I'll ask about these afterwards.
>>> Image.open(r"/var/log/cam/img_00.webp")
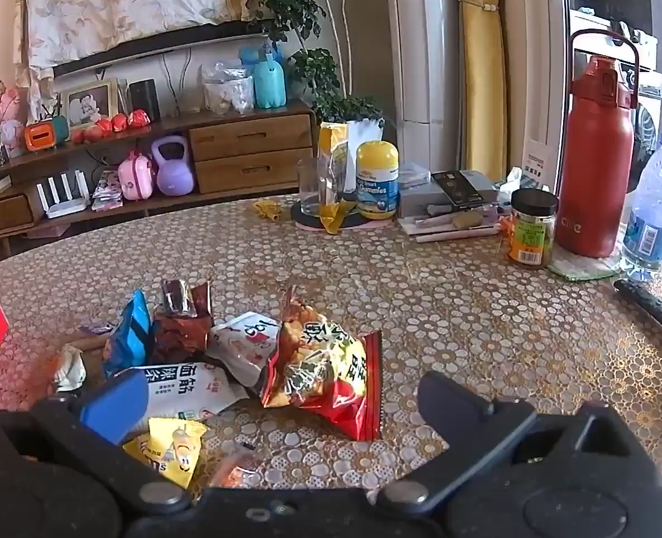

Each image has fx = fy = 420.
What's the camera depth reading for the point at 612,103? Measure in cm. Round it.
around 39 centimetres
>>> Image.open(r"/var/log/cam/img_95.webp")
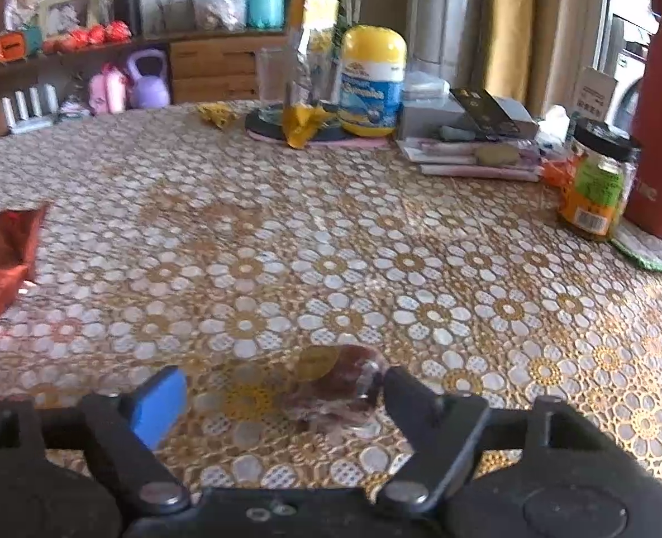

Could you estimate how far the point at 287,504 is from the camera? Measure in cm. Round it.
around 6 centimetres
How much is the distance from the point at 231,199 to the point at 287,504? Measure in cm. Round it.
around 26 centimetres
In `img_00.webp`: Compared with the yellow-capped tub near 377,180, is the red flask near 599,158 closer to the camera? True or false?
true
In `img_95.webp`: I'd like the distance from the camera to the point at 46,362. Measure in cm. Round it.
around 16 centimetres
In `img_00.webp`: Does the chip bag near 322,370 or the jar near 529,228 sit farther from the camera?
the jar
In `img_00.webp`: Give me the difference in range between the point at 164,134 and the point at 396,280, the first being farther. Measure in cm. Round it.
around 114 centimetres
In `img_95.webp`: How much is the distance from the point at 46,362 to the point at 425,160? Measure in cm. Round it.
around 34 centimetres
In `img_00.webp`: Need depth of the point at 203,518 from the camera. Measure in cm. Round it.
around 5 centimetres
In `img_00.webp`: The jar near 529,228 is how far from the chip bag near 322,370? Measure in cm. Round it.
around 32 centimetres
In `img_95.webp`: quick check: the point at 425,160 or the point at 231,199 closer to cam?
the point at 231,199
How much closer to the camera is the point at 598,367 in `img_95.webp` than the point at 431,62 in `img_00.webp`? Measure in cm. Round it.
130 centimetres
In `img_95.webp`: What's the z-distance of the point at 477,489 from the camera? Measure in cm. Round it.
around 6 centimetres
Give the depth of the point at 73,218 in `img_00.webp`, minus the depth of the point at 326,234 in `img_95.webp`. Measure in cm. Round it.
135 centimetres
